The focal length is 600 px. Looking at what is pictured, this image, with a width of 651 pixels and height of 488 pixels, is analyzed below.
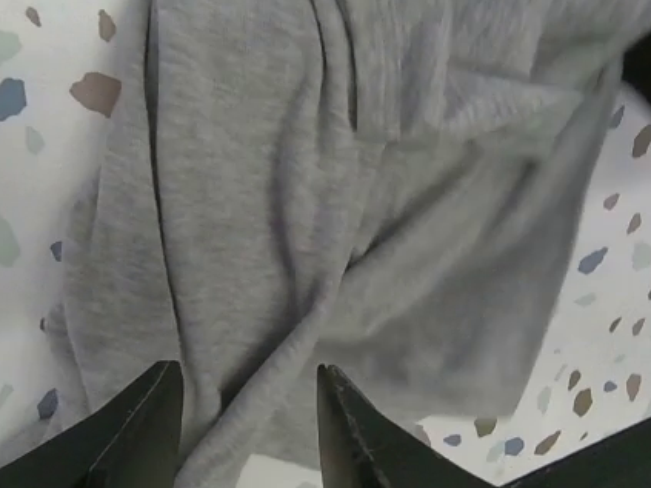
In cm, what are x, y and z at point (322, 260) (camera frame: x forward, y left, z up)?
(22.3, 0.1, -0.6)

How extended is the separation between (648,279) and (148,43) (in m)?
0.29

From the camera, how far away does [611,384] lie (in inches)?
13.81

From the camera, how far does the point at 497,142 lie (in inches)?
9.69

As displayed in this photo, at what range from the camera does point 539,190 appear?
10.48 inches

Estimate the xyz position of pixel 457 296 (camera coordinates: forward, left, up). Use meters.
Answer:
(0.269, -0.058, -0.023)

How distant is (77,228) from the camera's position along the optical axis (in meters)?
0.19

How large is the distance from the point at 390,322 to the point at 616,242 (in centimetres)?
13.5

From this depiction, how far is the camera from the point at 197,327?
0.686ft

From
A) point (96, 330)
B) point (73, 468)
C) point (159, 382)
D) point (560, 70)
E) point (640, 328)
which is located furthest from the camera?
point (640, 328)

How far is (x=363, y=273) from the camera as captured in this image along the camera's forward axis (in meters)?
0.24

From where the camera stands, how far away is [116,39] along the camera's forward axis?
0.18m

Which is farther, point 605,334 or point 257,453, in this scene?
point 605,334

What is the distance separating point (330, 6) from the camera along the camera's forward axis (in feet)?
0.65

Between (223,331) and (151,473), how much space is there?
115 mm

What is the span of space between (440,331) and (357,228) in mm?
69

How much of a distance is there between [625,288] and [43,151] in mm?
292

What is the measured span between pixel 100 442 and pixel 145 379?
35 millimetres

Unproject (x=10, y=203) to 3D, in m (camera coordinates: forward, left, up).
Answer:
(0.176, 0.096, 0.012)

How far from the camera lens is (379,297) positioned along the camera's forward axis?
0.812 feet

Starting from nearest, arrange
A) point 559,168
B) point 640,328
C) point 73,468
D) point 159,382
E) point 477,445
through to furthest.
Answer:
1. point 73,468
2. point 159,382
3. point 559,168
4. point 477,445
5. point 640,328

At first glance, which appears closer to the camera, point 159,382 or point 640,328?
point 159,382

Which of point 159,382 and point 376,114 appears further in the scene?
point 376,114
